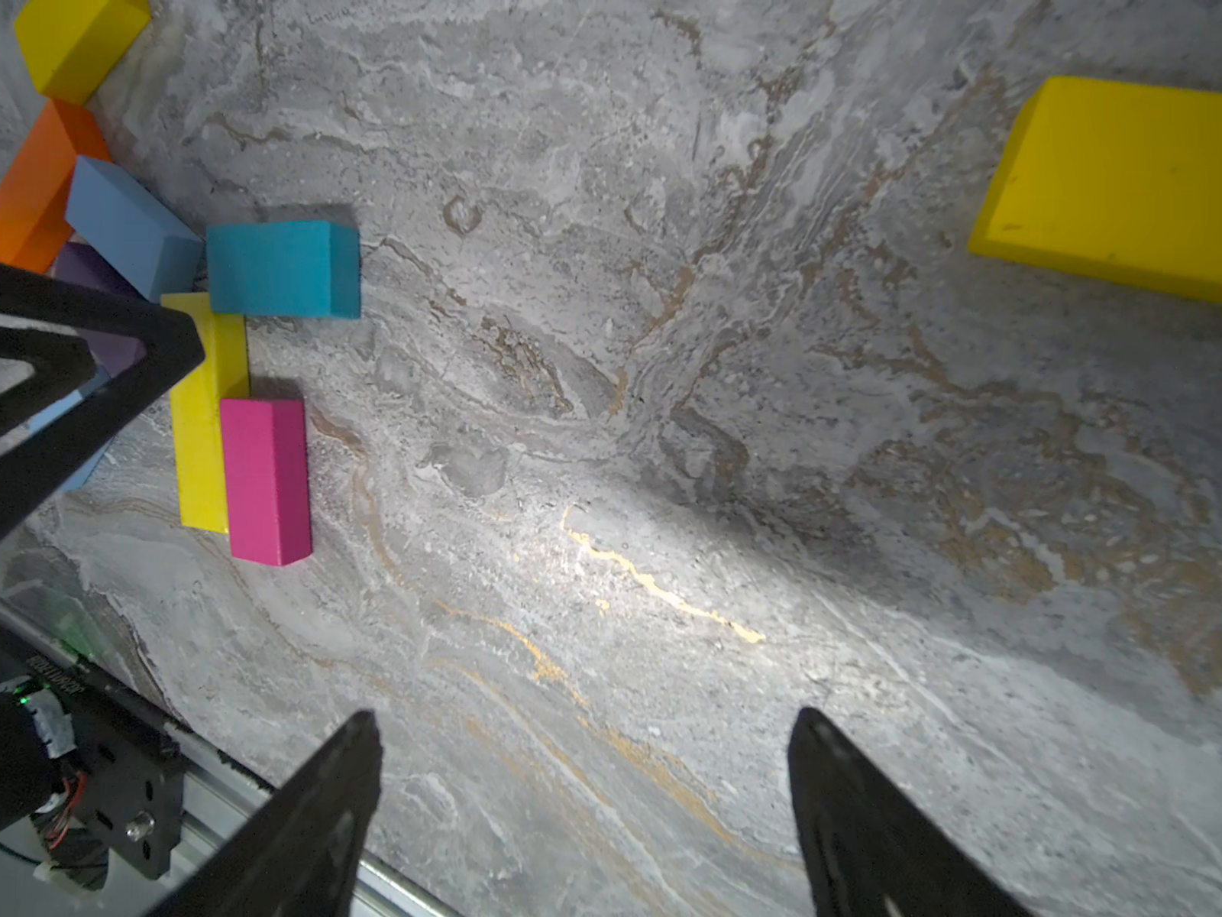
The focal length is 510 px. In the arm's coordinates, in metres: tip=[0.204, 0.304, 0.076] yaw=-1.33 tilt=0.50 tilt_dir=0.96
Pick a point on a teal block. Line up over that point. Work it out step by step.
Teal block: pixel (284, 269)
Going straight down, the gripper lands at: (668, 602)
Gap right in the picture ≈ -0.134 m
Gap up in the picture ≈ 0.100 m
Picture right, in the arm's axes = (cos(yaw), sin(yaw)) = (cos(-1.33), sin(-1.33)) = (0.238, -0.971)
Picture up, in the arm's axes = (-sin(yaw), cos(yaw)) = (0.971, 0.238)
Move = gap right × picture right + gap up × picture up = -0.134 × (0.238, -0.971) + 0.100 × (0.971, 0.238) = (0.065, 0.154) m
Target = tip + move = (0.204, 0.304) + (0.065, 0.154) = (0.269, 0.458) m
Distance to move = √(0.065² + 0.154²) = 0.167 m
Already lined up (within 0.02 m)? 0.167 ≥ 0.02, so no
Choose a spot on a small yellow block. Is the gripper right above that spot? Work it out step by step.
Small yellow block: pixel (75, 36)
Going straight down, the gripper lands at: (668, 602)
Gap right in the picture ≈ -0.241 m
Gap up in the picture ≈ 0.192 m
Picture right, in the arm's axes = (cos(yaw), sin(yaw)) = (cos(-1.33), sin(-1.33)) = (0.238, -0.971)
Picture up, in the arm's axes = (-sin(yaw), cos(yaw)) = (0.971, 0.238)
Move = gap right × picture right + gap up × picture up = -0.241 × (0.238, -0.971) + 0.192 × (0.971, 0.238) = (0.129, 0.280) m
Target = tip + move = (0.204, 0.304) + (0.129, 0.280) = (0.333, 0.584) m
Distance to move = √(0.129² + 0.280²) = 0.308 m
Lined up (within 0.02 m)? 0.308 ≥ 0.02, so no
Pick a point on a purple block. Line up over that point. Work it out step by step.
Purple block: pixel (80, 265)
Going straight down, the gripper lands at: (668, 602)
Gap right in the picture ≈ -0.250 m
Gap up in the picture ≈ 0.109 m
Picture right, in the arm's axes = (cos(yaw), sin(yaw)) = (cos(-1.33), sin(-1.33)) = (0.238, -0.971)
Picture up, in the arm's axes = (-sin(yaw), cos(yaw)) = (0.971, 0.238)
Move = gap right × picture right + gap up × picture up = -0.250 × (0.238, -0.971) + 0.109 × (0.971, 0.238) = (0.046, 0.269) m
Target = tip + move = (0.204, 0.304) + (0.046, 0.269) = (0.250, 0.573) m
Distance to move = √(0.046² + 0.269²) = 0.273 m
Already lined up (within 0.02 m)? 0.273 ≥ 0.02, so no
